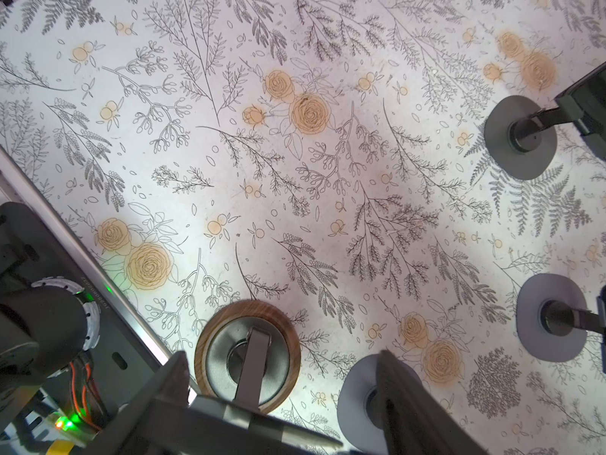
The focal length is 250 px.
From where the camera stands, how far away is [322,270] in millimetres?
248

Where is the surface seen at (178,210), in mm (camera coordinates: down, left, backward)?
(-15, 116, -227)

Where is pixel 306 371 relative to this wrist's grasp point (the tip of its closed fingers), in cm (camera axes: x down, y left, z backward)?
(7.6, -1.0, -14.5)

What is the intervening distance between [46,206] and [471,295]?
0.409 metres

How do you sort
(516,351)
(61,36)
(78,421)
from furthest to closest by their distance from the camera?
(516,351) → (61,36) → (78,421)

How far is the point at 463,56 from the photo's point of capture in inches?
11.40

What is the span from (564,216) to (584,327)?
107mm

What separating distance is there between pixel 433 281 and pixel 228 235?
0.208 metres

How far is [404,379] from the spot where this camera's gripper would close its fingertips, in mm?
41

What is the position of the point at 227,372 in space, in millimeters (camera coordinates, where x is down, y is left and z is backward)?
(116, 65, -215)

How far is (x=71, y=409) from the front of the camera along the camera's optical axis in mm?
192

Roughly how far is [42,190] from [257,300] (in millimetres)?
212

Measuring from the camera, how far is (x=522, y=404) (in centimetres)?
27.7

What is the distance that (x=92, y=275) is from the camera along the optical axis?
206 millimetres

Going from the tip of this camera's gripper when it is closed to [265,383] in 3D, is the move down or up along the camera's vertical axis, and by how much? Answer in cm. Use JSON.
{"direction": "down", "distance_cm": 7.7}

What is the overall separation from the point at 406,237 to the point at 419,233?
0.047 feet

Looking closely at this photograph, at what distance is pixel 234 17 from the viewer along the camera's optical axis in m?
0.246

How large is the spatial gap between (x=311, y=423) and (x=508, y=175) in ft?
1.016

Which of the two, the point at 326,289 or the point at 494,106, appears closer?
the point at 326,289

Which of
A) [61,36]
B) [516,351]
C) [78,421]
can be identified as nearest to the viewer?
[78,421]

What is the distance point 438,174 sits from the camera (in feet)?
0.904

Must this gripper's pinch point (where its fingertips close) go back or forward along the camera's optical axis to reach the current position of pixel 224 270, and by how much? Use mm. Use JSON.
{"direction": "forward", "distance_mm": 136}

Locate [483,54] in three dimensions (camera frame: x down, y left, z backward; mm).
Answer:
(-178, -198, -294)

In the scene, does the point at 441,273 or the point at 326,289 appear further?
the point at 441,273

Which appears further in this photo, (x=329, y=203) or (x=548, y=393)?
(x=548, y=393)

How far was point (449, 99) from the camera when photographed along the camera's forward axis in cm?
28.3

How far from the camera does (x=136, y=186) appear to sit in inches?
8.73
